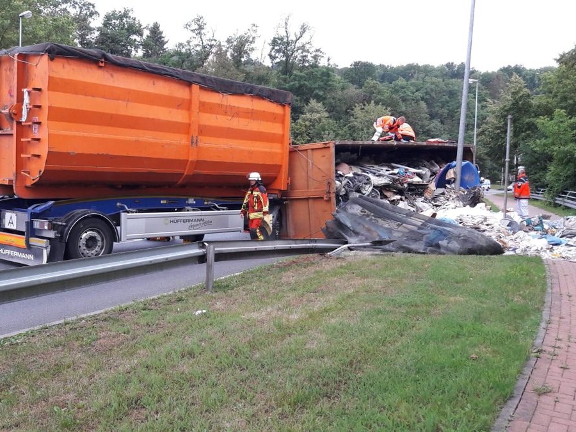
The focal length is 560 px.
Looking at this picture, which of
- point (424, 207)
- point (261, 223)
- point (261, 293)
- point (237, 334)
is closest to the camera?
point (237, 334)

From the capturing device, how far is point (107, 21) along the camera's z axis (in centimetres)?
6352

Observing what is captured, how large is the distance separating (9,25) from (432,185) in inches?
964

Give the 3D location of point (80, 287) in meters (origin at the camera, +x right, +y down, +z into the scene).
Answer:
(-1.98, 0.68, 5.29)

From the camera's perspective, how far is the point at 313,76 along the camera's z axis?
197 feet

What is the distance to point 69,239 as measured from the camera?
335 inches

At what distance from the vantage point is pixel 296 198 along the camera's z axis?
12230 millimetres

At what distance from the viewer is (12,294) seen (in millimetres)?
4557

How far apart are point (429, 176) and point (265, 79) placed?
4663 centimetres

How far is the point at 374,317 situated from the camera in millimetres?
5445

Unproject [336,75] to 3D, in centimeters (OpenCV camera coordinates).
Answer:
(547, -1604, 6472)

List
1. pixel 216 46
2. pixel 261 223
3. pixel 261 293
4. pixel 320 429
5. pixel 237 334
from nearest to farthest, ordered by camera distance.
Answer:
pixel 320 429, pixel 237 334, pixel 261 293, pixel 261 223, pixel 216 46

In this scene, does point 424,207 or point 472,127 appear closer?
point 424,207

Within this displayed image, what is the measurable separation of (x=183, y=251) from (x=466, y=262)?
4.66 meters

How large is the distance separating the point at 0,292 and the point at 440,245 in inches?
293

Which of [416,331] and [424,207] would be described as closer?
[416,331]

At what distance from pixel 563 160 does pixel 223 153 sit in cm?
2453

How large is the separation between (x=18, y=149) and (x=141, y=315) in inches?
151

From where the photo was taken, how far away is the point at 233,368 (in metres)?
4.12

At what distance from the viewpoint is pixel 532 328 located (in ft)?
17.8

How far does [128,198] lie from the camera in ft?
31.6

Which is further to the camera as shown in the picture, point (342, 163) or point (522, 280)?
point (342, 163)

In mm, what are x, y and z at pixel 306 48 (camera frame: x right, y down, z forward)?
(2027, -18861, 63940)
